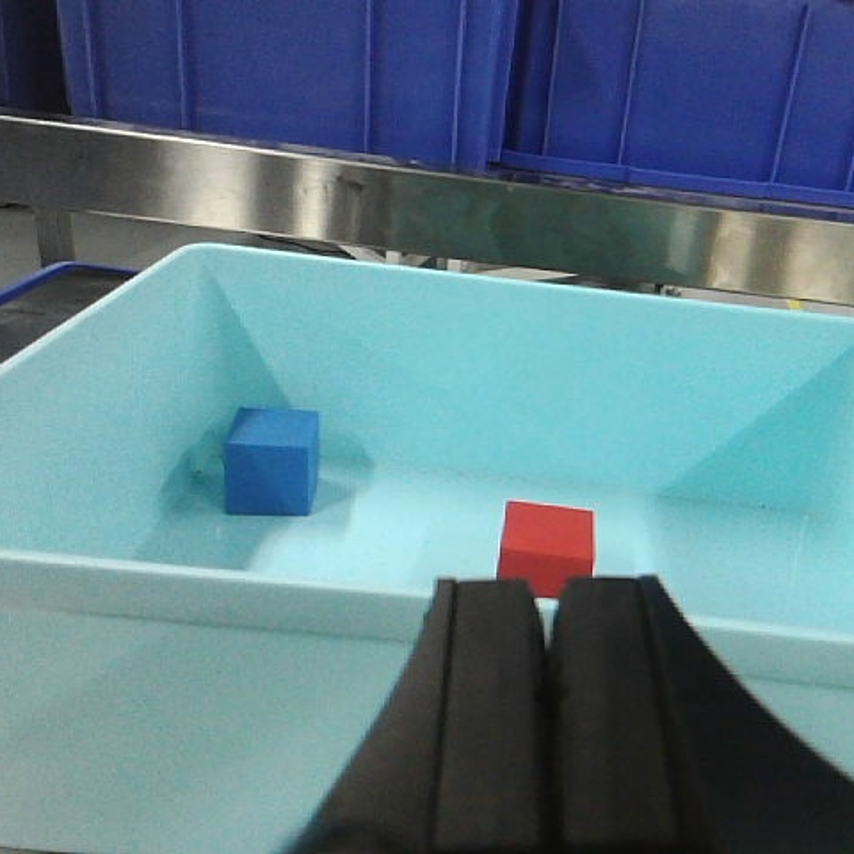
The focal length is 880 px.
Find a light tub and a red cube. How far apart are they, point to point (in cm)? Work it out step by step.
Light tub: pixel (152, 579), depth: about 18.0 cm
Red cube: pixel (548, 541), depth: about 31.6 cm
Gap in the image plane: about 8.3 cm
Depth gap = 31.6 - 18.0 = 13.6 cm
Straight-line distance = sqrt(gap in the image plane^2 + depth gap^2) = sqrt(8.3^2 + 13.6^2) = 15.9 cm
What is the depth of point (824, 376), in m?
0.407
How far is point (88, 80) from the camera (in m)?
0.644
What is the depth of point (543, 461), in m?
0.423
